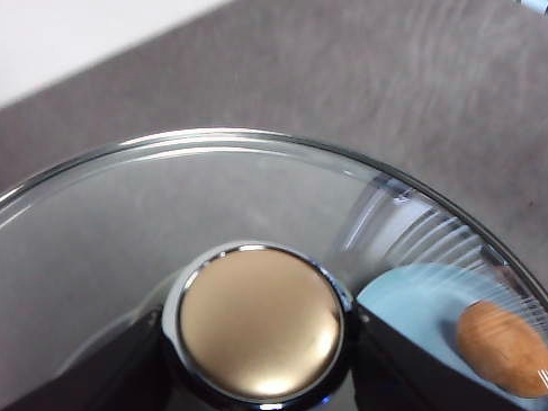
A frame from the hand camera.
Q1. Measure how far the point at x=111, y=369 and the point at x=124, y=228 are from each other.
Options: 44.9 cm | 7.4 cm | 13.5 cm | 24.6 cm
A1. 44.9 cm

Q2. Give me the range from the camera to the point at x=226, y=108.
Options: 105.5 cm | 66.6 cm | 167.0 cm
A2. 66.6 cm

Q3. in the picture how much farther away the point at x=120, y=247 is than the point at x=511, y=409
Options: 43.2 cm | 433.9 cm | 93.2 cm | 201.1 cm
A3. 43.2 cm

